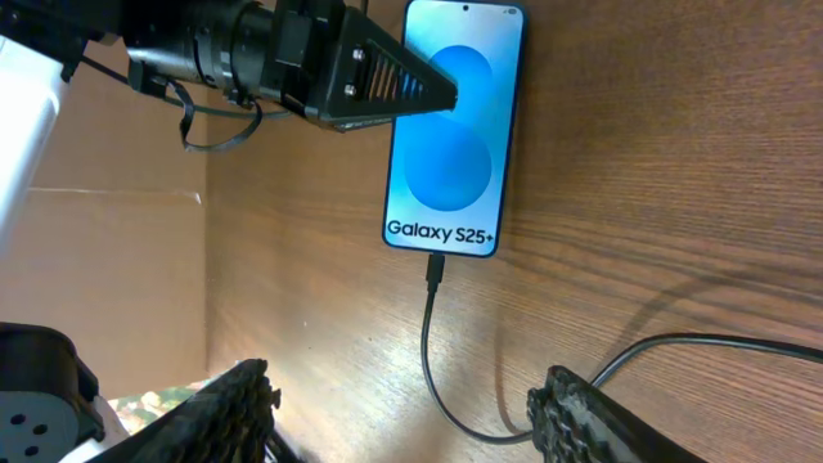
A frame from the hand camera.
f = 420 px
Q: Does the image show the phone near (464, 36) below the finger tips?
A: No.
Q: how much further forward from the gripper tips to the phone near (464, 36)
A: It's 0.211 m.
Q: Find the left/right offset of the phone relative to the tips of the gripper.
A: Maybe 0.034 m right.
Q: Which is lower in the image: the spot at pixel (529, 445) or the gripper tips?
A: In the image, the spot at pixel (529, 445) appears lower than the gripper tips.
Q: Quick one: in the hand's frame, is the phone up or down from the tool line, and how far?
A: 0.073 m up.
